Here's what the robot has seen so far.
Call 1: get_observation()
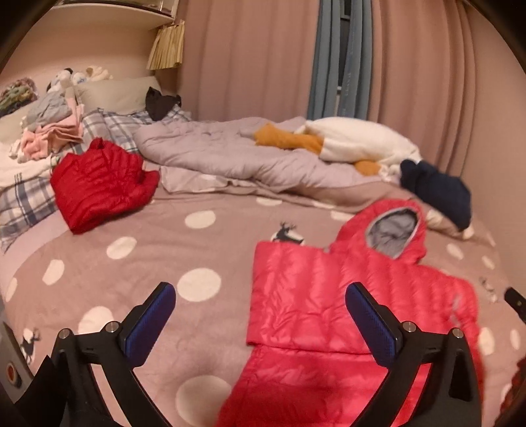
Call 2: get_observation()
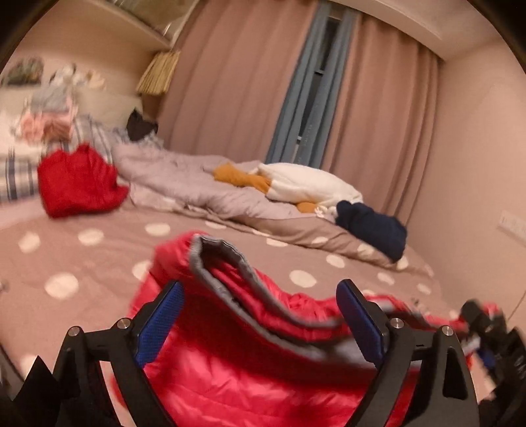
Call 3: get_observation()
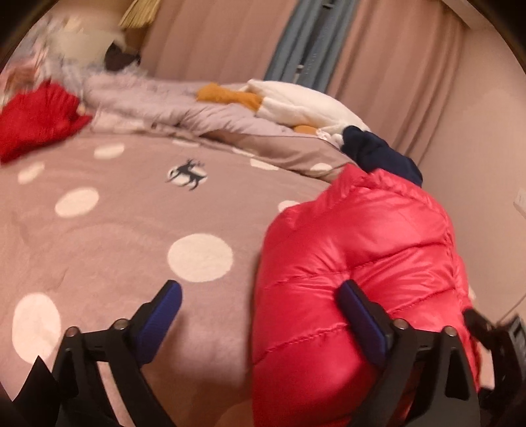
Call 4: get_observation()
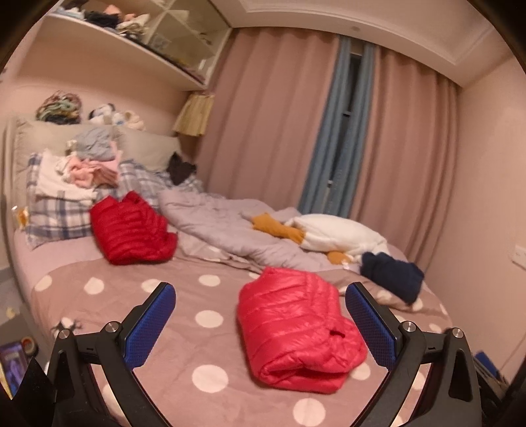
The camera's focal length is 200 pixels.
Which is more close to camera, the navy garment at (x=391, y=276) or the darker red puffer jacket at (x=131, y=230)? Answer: the darker red puffer jacket
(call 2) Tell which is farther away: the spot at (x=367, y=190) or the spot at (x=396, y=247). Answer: the spot at (x=367, y=190)
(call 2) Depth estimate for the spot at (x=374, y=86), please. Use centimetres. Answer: 100.9 cm
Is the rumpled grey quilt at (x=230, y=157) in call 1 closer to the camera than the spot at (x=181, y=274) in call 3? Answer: no
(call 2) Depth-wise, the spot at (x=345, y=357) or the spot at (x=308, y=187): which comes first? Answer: the spot at (x=345, y=357)
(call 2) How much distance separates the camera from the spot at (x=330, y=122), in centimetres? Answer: 113.1 cm
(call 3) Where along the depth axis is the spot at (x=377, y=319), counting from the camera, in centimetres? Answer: 7.3 cm
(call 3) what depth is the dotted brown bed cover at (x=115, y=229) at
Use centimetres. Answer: 18.4 cm
